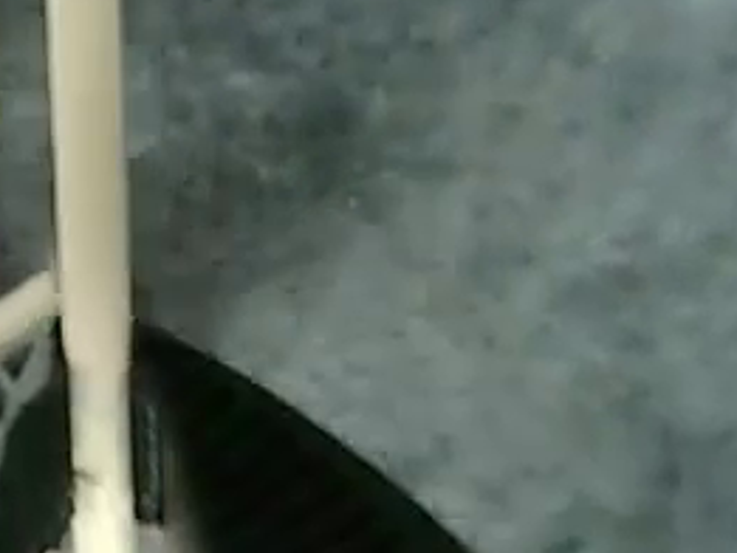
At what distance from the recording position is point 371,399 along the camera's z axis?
13.2 cm

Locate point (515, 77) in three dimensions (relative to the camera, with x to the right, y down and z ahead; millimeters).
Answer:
(13, -18, 119)

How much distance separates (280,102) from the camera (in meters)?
0.118

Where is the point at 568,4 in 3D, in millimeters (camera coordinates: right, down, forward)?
(18, -25, 117)

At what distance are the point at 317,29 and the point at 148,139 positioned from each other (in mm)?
19

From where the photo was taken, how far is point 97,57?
108mm

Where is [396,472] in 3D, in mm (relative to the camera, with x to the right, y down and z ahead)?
(3, 20, 136)

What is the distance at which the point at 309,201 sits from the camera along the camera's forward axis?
0.402 ft

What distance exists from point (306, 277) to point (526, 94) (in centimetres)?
2.7

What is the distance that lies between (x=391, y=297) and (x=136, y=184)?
0.028 metres

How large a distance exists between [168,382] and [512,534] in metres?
0.044

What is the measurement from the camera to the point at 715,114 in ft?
0.402

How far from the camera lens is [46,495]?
0.110 metres

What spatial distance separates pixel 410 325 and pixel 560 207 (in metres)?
0.019

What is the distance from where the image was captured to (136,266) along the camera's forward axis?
0.123 metres

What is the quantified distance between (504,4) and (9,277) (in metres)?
0.054

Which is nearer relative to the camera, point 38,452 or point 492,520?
point 38,452

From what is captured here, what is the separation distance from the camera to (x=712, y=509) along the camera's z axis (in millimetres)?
142

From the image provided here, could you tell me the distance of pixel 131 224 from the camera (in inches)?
4.80
